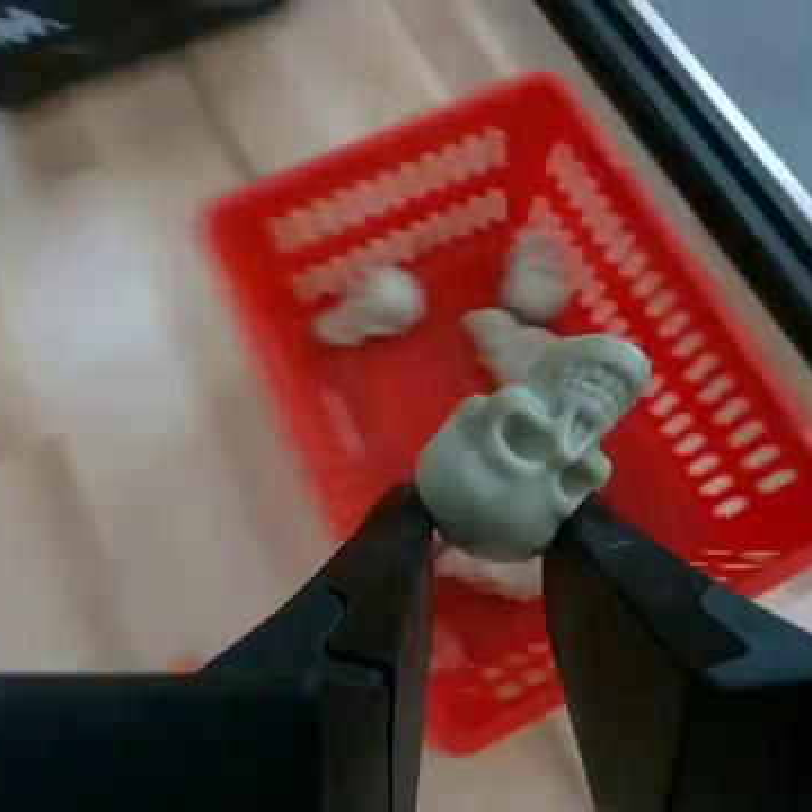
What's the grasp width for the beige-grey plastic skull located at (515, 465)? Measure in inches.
0.8 in

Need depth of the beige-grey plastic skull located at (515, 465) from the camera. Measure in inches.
3.9 in

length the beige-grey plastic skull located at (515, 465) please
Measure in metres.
0.037 m

